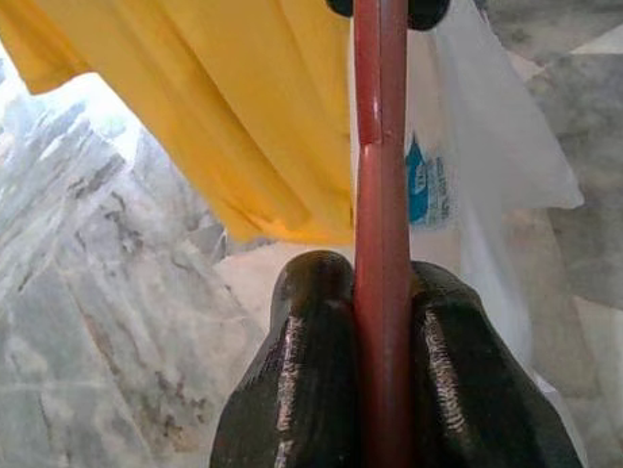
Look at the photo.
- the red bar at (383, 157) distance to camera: 8.1 cm
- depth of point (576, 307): 79.2 cm
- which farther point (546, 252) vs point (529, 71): Point (529, 71)
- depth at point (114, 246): 131.2 cm
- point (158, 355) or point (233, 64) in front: Point (233, 64)
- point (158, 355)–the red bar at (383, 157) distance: 108.7 cm
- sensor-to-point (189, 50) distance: 60.5 cm
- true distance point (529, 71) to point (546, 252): 37.4 cm
